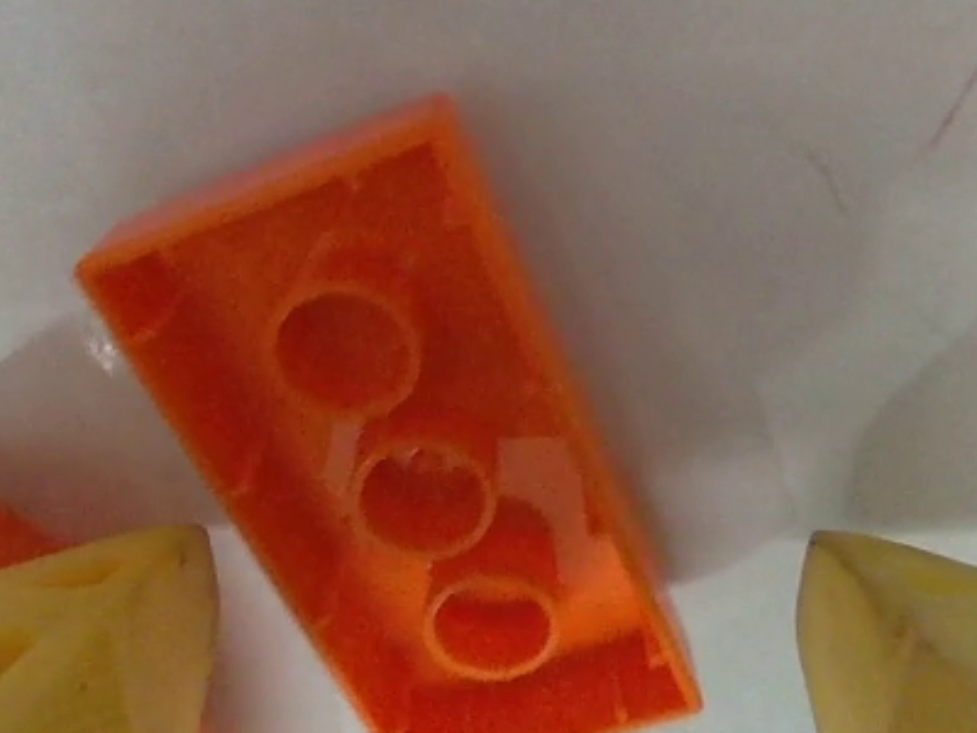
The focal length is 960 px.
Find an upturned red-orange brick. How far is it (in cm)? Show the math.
Pixel: (394, 441)
Edges: (248, 539), (577, 395)
Size in pixels = √((577 − 248)² + (539 − 395)²) = 359 px
Real size ≈ 3.2 cm
Depth = focal length × real size / size in pixels = 960 × 3.2 / 359 = 8.6 cm
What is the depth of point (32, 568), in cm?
8.0
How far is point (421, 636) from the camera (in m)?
0.096
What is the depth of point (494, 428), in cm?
8.7
